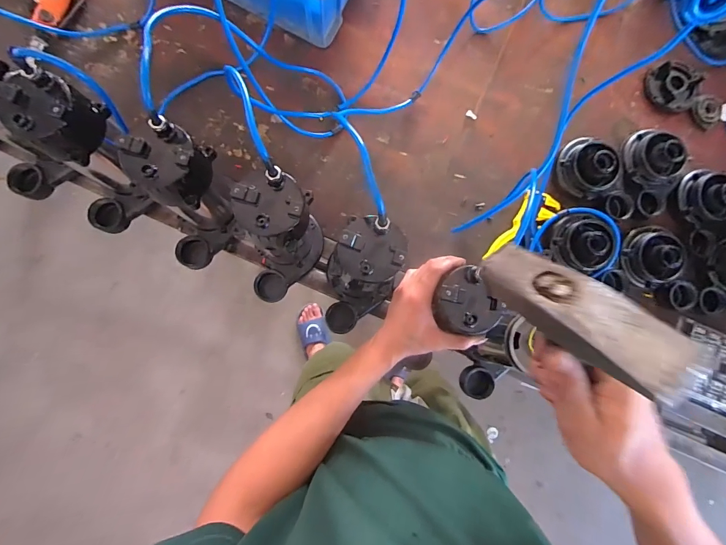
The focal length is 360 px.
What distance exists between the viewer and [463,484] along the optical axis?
1.286 ft

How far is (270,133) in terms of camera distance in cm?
68.5

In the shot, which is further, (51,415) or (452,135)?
(51,415)

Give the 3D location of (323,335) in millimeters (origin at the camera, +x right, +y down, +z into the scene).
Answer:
(-152, 241, 1369)

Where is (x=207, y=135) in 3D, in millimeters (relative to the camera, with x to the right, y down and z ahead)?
(-293, -258, 671)

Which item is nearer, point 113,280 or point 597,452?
point 597,452

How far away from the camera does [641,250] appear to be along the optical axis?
64.7cm

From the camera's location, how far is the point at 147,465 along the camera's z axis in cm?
137.7

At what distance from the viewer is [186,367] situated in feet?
4.650

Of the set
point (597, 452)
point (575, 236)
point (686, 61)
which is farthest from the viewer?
point (686, 61)

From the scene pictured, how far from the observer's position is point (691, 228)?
684 millimetres

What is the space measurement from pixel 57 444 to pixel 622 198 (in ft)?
6.609

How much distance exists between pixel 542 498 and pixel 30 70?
1993mm

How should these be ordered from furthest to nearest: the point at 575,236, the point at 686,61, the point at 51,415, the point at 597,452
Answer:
the point at 51,415 → the point at 686,61 → the point at 575,236 → the point at 597,452

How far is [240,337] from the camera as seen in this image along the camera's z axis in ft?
4.809

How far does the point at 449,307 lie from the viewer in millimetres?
439

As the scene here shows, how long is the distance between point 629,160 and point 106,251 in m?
1.683

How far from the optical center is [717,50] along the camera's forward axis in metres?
0.747

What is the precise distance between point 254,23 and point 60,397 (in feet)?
4.984

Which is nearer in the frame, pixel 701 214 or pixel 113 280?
pixel 701 214

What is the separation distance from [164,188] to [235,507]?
36.9 cm

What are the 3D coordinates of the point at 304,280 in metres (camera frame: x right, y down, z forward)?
(-0.108, 0.015, 0.662)

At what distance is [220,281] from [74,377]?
2.087 feet
